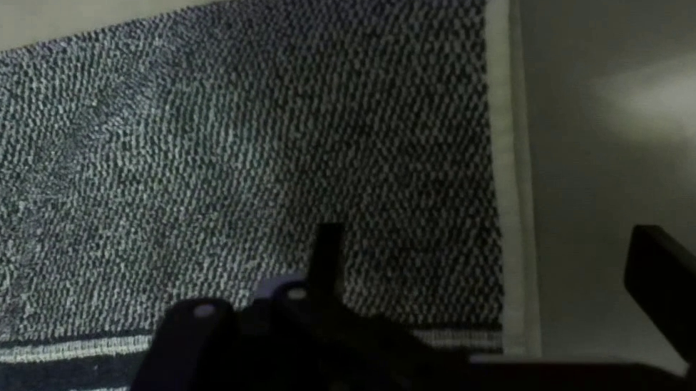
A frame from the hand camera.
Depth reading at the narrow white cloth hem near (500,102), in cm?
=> about 16.1cm
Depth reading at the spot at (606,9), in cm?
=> about 17.2cm
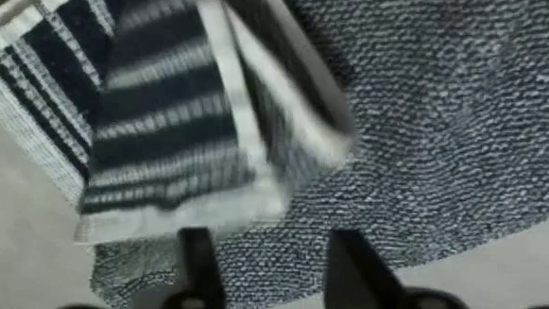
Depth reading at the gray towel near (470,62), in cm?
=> about 28.0cm
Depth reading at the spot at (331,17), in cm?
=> about 27.1cm
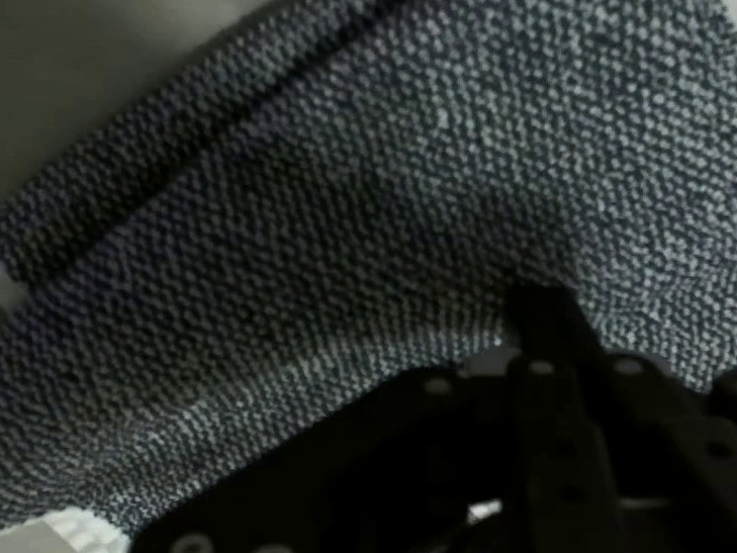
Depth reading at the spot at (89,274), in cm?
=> about 17.7cm
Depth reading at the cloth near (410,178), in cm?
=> about 17.6cm
